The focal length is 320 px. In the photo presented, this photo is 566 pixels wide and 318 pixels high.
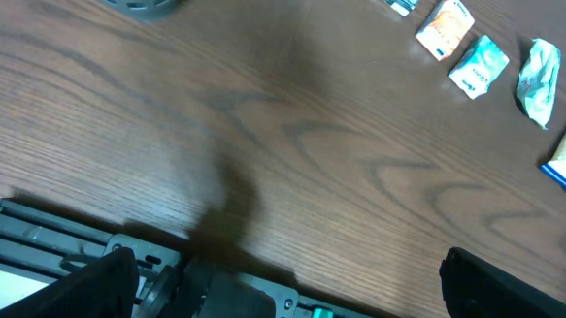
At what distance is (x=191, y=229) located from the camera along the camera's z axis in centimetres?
34.0

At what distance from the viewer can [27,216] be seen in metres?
0.288

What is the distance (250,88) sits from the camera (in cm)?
37.1

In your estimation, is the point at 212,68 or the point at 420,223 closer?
the point at 212,68

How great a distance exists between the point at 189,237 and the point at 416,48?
386 millimetres

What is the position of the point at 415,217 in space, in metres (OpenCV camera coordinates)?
(0.174, 0.077, 0.412)

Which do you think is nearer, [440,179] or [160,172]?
[160,172]

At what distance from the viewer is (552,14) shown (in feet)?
1.680

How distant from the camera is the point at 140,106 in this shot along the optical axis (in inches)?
13.33

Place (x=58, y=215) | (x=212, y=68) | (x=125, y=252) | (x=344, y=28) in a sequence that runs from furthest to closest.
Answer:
(x=344, y=28) → (x=212, y=68) → (x=58, y=215) → (x=125, y=252)

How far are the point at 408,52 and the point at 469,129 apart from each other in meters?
0.142

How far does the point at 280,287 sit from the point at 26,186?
270mm

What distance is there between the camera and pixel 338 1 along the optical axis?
0.412 m

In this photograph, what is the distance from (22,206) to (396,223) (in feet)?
1.324

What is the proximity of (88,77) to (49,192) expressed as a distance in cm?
12.3

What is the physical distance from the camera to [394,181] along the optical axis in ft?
1.342

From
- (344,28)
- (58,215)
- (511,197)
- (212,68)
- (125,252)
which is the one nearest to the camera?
(125,252)

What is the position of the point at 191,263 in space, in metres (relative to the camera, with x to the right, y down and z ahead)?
(-0.087, 0.100, 0.303)

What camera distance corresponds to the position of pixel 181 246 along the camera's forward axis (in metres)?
0.336

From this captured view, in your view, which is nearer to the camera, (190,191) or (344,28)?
(190,191)

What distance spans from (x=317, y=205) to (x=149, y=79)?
23.8 cm

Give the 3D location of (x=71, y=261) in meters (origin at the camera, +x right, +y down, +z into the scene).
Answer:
(-0.193, 0.094, 0.288)

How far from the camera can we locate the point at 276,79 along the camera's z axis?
380 mm
